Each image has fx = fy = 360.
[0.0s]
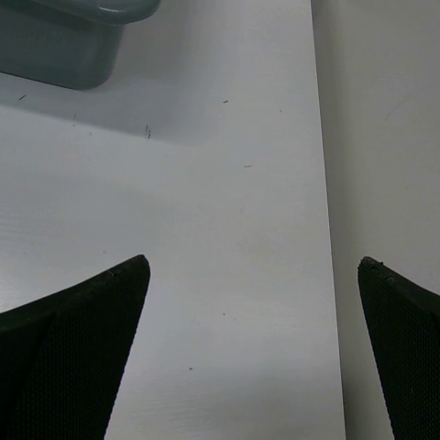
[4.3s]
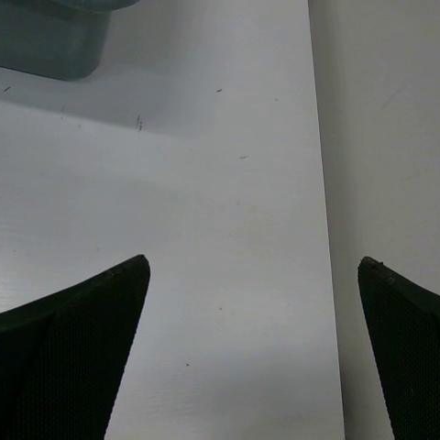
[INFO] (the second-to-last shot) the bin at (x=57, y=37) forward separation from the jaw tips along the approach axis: 0.212 metres
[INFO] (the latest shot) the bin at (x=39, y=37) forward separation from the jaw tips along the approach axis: 0.213 metres
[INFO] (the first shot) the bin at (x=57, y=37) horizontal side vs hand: left
